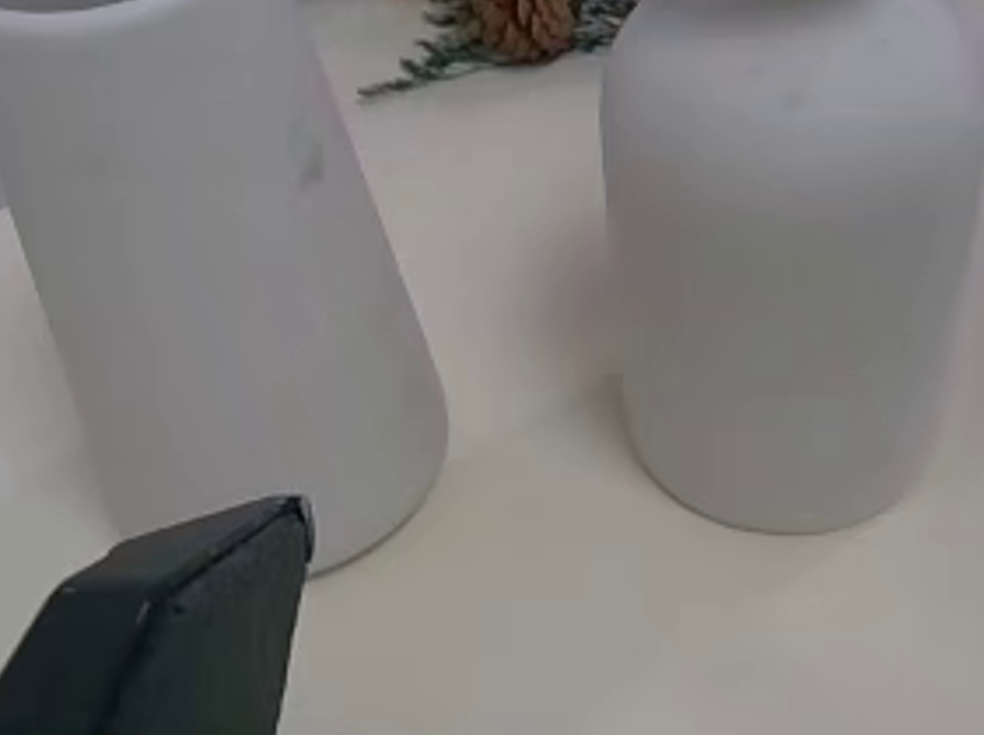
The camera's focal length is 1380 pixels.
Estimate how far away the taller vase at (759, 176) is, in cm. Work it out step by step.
Real span ≈ 7.0 cm
Opposite edges: (607, 176), (982, 176)
Span in pixels = 982 - 607 = 375 px
Distance from the camera = focal length * real span / span in pixels = 1380 * 7.0 / 375 = 25.8 cm
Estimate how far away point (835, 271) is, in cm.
26.3
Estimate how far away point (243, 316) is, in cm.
26.9
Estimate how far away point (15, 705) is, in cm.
7.0
